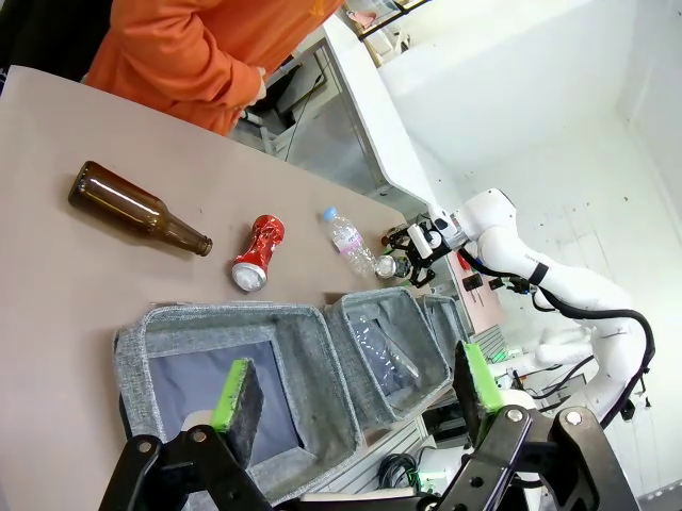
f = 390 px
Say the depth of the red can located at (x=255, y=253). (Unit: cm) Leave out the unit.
54.4
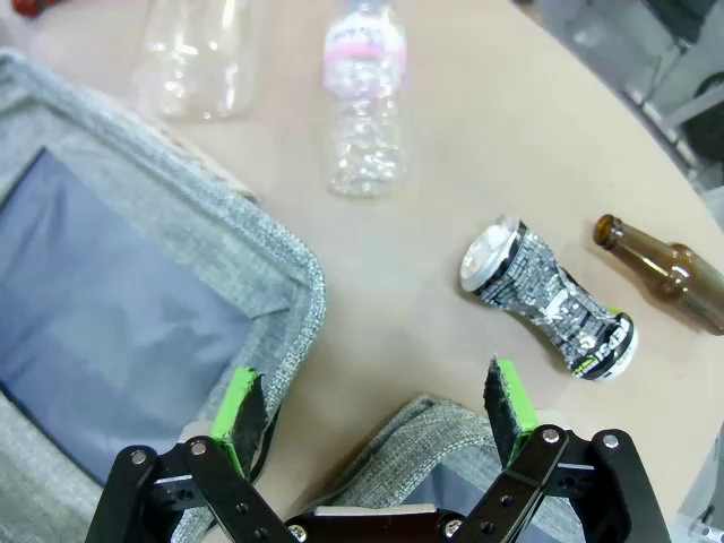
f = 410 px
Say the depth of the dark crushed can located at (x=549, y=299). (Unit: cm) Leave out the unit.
24.3
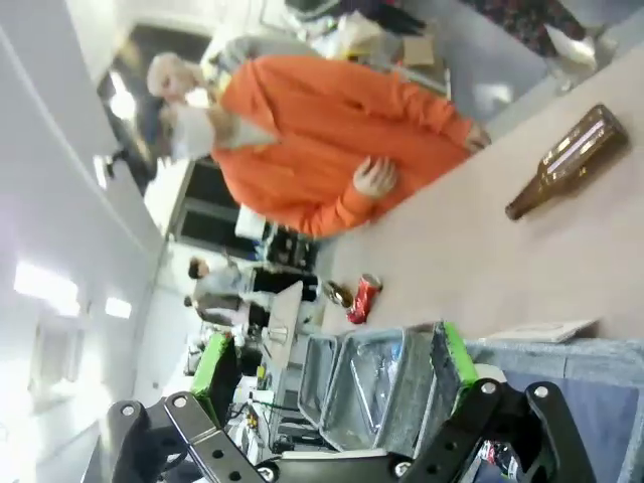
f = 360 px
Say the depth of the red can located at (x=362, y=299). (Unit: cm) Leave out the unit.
87.3
